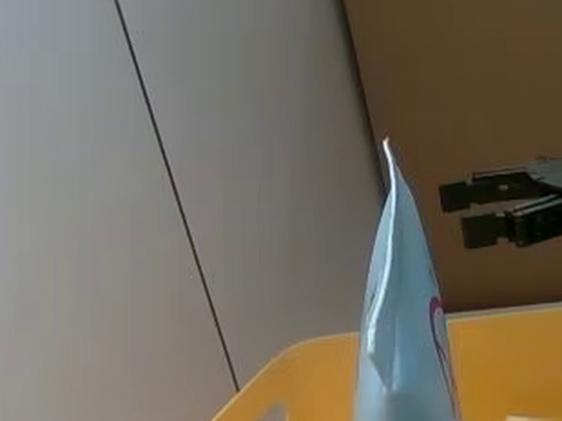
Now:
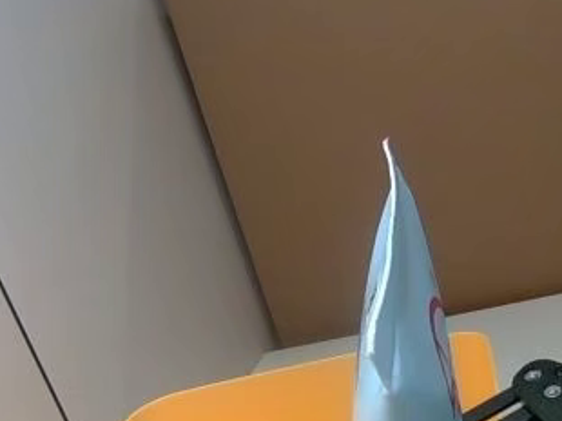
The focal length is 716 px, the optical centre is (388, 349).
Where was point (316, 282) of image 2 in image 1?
[451, 254]
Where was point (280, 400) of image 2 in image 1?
hidden
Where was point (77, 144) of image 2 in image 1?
[254, 106]
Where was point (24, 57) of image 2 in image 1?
[219, 25]
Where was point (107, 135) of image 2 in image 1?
[280, 100]
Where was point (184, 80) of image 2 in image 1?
[348, 54]
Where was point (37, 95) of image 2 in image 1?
[226, 60]
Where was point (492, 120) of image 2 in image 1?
out of view
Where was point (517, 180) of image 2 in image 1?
out of view
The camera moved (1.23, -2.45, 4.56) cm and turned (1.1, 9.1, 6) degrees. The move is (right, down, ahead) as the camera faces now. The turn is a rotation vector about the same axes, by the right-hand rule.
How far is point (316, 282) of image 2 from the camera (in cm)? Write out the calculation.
Same point in image 1: (451, 254)
Lens distortion: small
Without the rotation = (451, 254) rotated by (-1.1, -9.1, -6) degrees = (328, 268)
Disparity in y = 268 − 282 = -14 px
Pixels from centre = 268 − 349 = -81 px
Depth = (focal length × move down − pixels from centre × move ahead) / disparity = (716 × (-2.45) − (-81) × 4.56) / (-14) = (-1754.2 − (-369.36)) / (-14) = -1384.84 / (-14) = 98.9 cm
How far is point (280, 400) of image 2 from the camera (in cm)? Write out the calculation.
Same point in image 1: hidden, so can't triangulate
Depth ≈ 58.9 cm
